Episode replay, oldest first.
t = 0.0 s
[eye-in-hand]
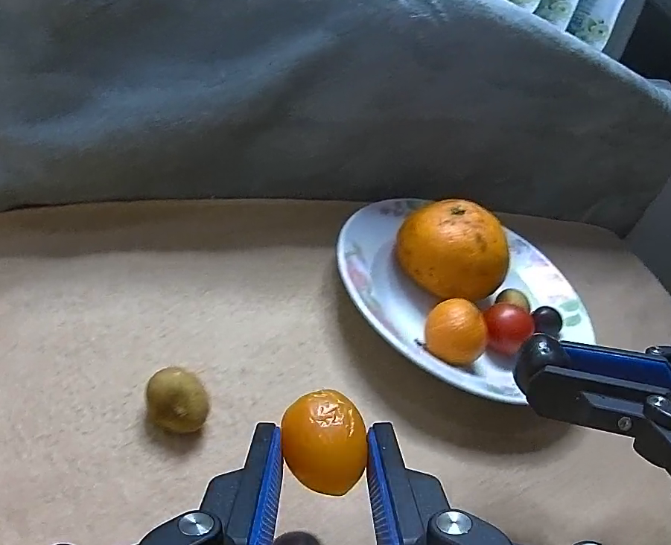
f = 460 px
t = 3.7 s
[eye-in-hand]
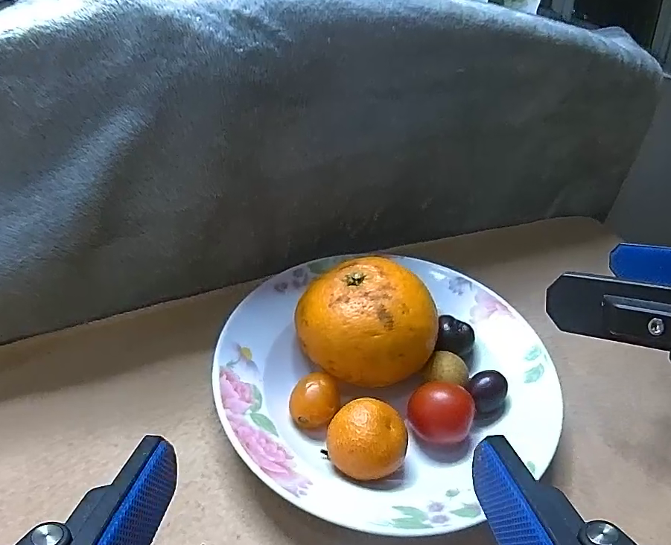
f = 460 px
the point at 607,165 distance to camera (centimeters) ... 37.1
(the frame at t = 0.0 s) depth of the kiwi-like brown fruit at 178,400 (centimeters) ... 17.2
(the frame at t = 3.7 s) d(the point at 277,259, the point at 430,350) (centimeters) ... 10.6
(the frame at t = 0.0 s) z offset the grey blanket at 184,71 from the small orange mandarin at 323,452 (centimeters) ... 11.1
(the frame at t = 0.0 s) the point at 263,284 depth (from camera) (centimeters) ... 26.2
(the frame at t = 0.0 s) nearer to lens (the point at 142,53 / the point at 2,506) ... point at 2,506
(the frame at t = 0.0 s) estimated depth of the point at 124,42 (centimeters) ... 20.0
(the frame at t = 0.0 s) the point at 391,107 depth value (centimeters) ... 27.6
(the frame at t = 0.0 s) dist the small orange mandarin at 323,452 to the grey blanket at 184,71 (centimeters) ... 20.6
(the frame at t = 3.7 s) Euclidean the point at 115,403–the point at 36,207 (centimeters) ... 10.9
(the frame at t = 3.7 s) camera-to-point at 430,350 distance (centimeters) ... 22.4
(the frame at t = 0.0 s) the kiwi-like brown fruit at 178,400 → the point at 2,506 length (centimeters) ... 9.2
